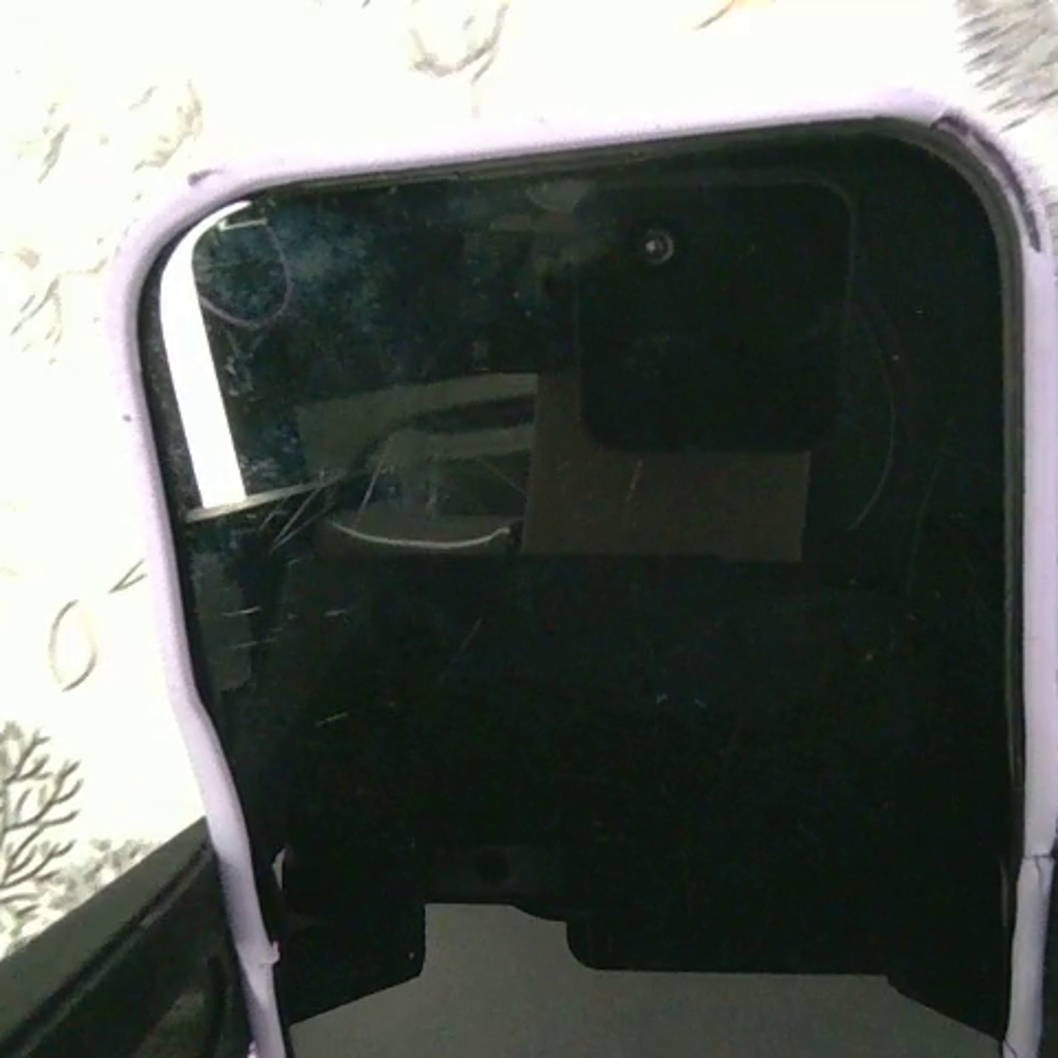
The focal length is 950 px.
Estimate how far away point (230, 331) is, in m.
0.076
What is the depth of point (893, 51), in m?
0.083
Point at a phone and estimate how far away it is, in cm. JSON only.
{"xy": [589, 386], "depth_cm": 7.6}
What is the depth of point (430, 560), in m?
0.080
